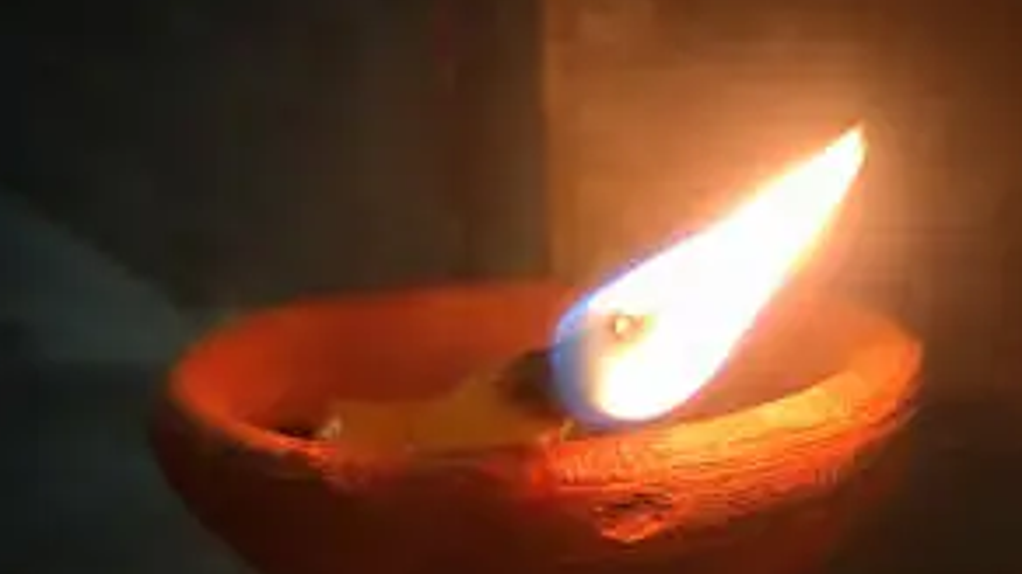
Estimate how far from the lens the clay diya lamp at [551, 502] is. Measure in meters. Its depth is about 0.372 m.
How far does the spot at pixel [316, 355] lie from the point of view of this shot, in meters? Looks like 0.422 m.
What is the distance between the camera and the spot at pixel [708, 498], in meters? Maybe 0.379 m.
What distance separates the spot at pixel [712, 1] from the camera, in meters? It's about 0.473 m away.
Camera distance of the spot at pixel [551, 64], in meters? 0.467 m, roughly.
